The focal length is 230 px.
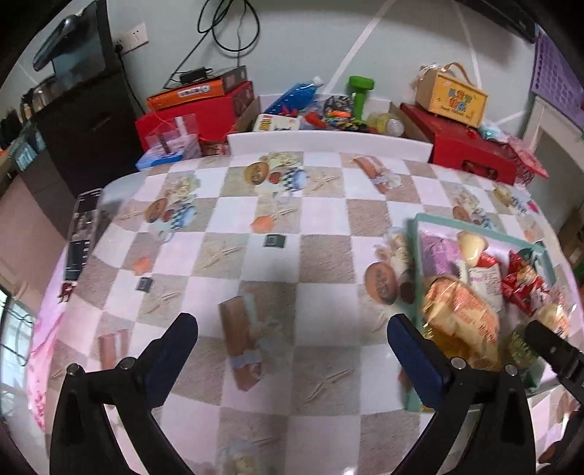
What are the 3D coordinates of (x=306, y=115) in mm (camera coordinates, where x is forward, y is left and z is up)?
(497, -41, 346)

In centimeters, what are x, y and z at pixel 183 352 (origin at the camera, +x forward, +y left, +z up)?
(8.5, 4.8, -4.5)

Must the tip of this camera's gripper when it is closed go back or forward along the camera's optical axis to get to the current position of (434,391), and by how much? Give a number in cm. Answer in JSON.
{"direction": "back", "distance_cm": 7.5}

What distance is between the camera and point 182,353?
0.275ft

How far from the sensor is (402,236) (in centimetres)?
26.7

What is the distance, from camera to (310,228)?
0.279m

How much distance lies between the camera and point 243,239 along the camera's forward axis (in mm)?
272

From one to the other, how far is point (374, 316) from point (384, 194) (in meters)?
0.190

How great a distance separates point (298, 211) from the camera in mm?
297

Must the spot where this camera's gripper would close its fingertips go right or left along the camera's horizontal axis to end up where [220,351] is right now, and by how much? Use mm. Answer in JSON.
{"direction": "left", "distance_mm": 67}

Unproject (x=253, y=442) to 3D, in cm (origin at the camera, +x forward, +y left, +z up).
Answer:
(14.0, 3.3, -16.6)

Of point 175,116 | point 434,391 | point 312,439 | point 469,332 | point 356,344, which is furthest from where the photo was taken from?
point 175,116

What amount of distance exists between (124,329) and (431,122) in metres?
0.744

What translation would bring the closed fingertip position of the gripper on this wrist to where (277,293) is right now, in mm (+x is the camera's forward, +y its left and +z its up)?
(97, 14, -9)

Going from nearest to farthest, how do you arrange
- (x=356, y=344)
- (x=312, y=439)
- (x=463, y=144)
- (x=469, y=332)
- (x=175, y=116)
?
(x=469, y=332), (x=312, y=439), (x=356, y=344), (x=463, y=144), (x=175, y=116)

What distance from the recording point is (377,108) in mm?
554

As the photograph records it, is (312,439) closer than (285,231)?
Yes

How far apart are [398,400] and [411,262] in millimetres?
158

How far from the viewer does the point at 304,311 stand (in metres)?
0.215

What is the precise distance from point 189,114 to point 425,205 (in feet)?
1.785

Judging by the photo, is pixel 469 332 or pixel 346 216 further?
pixel 346 216

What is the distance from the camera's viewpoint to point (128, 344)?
19.2 centimetres

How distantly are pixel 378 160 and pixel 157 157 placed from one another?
481mm

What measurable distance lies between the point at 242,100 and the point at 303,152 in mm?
295

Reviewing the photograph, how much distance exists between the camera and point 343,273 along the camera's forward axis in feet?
0.783

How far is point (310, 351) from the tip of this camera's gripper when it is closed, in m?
0.085

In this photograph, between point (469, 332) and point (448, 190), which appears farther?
point (448, 190)
